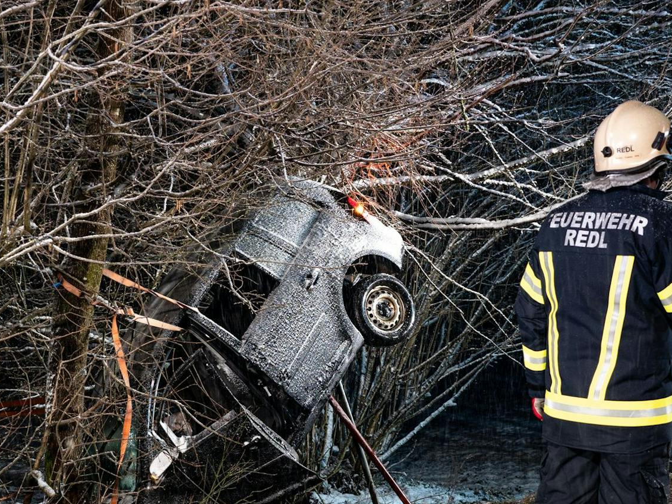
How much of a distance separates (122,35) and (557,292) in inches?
131

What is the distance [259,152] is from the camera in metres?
5.24

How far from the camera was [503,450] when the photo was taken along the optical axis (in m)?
14.7

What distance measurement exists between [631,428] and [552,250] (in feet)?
2.36

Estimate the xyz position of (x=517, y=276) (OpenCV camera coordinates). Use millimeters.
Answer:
(3194, 425, 14082)

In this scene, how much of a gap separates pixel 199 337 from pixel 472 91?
11.4 ft

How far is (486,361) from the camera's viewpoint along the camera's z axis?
1323cm

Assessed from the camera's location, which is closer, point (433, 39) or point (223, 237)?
point (223, 237)

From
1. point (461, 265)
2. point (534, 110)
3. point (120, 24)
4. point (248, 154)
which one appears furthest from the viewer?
point (461, 265)

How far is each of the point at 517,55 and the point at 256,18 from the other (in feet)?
15.0

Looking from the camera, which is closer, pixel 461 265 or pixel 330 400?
pixel 330 400

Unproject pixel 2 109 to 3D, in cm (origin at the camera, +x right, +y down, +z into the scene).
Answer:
(-187, -80, 459)

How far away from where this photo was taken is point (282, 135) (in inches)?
203

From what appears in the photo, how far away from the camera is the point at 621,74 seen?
982 cm

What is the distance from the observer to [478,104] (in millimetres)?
7906

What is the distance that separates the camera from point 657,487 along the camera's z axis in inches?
111

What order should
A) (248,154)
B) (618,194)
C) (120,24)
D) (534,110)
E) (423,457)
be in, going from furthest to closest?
(423,457)
(534,110)
(248,154)
(120,24)
(618,194)

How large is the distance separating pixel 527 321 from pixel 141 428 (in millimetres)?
2875

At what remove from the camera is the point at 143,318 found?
202 inches

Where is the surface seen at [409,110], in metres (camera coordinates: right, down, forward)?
(0.57, -1.09, 6.19)

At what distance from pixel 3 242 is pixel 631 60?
8486mm

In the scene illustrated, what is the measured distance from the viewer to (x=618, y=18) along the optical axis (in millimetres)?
9399

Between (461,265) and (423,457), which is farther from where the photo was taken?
(423,457)
